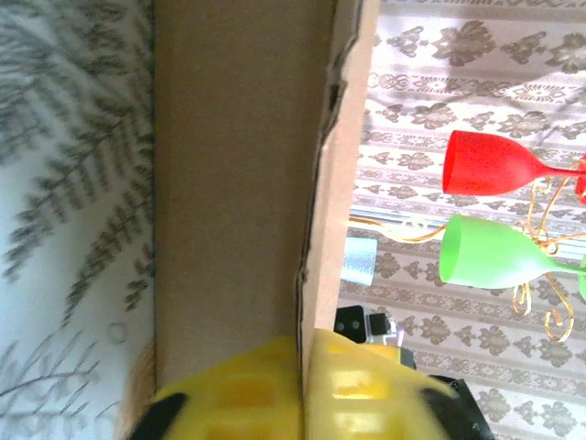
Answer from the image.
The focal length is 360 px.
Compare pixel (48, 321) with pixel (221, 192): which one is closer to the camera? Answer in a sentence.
The nearer one is pixel (48, 321).
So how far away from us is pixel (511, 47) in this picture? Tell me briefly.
Around 0.425 metres.
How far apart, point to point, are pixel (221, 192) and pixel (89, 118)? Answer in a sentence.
It's about 0.033 metres.
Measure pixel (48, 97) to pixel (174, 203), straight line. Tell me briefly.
~0.040 metres
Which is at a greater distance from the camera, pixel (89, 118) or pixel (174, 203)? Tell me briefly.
Pixel (174, 203), by depth.
